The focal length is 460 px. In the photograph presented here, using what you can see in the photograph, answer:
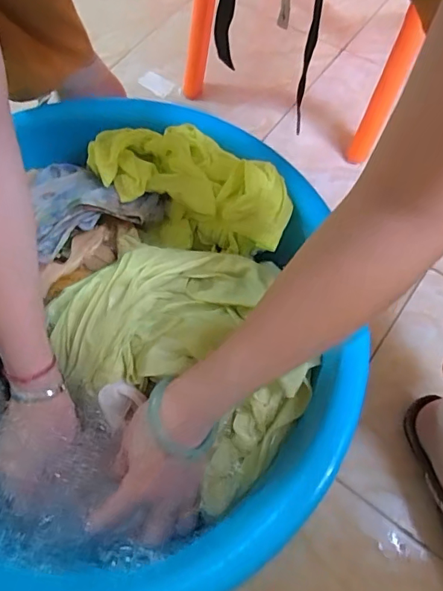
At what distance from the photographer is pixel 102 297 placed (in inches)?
16.68

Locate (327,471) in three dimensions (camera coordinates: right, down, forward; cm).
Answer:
(7.9, 13.3, 35.2)

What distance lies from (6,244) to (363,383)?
0.301 metres

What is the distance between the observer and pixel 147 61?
77.6cm

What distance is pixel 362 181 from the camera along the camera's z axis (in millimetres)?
285

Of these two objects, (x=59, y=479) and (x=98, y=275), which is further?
(x=98, y=275)

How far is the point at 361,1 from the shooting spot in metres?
0.827

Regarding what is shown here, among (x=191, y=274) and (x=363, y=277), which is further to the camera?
(x=191, y=274)

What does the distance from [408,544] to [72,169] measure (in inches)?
20.42

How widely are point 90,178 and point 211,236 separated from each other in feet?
0.466

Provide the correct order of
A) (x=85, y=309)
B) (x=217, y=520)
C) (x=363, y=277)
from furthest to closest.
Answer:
(x=85, y=309) → (x=217, y=520) → (x=363, y=277)

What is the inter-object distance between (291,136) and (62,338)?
471 millimetres

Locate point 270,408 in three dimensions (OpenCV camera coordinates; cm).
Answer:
(4.4, 10.4, 42.5)

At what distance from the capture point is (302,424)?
403 millimetres

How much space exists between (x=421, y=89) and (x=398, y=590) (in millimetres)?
454

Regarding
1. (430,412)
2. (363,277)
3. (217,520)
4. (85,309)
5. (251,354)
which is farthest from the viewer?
(430,412)

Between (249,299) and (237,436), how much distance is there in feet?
0.415

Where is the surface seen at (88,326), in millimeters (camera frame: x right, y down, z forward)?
(-125, 29, 421)

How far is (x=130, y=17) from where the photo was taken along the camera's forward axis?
836mm

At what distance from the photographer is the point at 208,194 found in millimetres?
453

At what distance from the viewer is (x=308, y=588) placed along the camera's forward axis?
0.465 metres

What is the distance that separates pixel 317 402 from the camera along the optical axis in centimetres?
38.7

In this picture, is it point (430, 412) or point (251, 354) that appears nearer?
point (251, 354)
